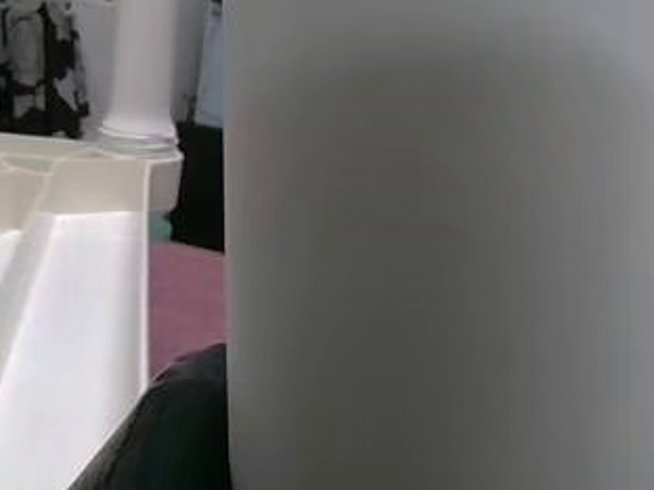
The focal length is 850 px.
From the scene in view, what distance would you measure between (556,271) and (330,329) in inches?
0.62

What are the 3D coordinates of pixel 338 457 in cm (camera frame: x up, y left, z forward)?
(-1.5, -0.1, 5.8)

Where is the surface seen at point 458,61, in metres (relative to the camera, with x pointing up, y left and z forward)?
(0.012, -0.008, 0.055)

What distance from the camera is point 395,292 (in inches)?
2.21

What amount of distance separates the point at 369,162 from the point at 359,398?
16 millimetres

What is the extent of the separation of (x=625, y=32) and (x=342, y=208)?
22mm

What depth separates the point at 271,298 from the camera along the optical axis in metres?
0.061

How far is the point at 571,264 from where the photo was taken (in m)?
0.056

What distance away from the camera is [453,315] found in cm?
5.6

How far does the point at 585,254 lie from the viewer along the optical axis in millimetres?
57

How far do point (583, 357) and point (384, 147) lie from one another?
0.064ft

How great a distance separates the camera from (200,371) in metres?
0.078

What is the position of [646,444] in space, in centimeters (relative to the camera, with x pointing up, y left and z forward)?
(-1.5, -2.4, 6.1)

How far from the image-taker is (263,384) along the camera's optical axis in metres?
0.062

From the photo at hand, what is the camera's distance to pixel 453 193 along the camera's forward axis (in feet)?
0.181

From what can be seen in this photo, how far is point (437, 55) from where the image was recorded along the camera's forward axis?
0.055m
